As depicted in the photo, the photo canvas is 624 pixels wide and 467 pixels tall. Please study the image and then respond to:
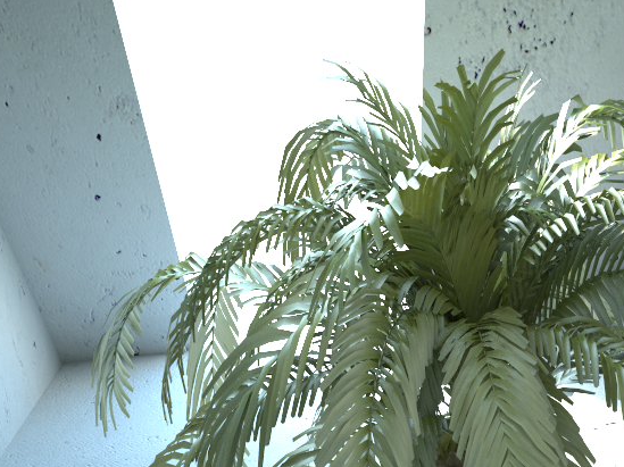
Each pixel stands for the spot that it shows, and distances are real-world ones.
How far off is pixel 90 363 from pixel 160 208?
2.29 feet

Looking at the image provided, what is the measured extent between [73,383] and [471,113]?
1.92 metres

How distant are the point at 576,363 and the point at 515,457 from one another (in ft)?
0.48

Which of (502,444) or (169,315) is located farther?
(169,315)

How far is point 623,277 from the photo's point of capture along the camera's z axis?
1.34 metres

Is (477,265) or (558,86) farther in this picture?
(558,86)

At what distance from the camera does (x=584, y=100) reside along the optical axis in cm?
247

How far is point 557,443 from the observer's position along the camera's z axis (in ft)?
3.80

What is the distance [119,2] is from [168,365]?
109 cm

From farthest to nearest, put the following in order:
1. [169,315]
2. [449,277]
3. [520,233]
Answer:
[169,315]
[520,233]
[449,277]

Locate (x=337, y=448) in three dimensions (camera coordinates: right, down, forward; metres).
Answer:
(0.03, 0.25, 1.15)

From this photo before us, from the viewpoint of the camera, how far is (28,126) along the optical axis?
2406 mm

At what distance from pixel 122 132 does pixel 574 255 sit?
4.40 ft

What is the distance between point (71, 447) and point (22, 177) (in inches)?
26.2

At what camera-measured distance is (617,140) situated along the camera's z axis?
258cm

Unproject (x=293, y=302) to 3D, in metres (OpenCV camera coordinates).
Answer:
(-0.02, 0.09, 1.34)

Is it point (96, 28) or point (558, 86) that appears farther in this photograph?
point (558, 86)

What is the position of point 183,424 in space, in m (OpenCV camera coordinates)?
(-0.32, 0.48, 2.53)

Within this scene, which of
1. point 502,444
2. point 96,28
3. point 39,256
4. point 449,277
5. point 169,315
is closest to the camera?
point 502,444

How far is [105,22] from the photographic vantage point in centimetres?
220

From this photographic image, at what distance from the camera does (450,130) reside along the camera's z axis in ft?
4.48

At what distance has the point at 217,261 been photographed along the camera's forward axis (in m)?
1.39

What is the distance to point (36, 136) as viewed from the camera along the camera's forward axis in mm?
2431
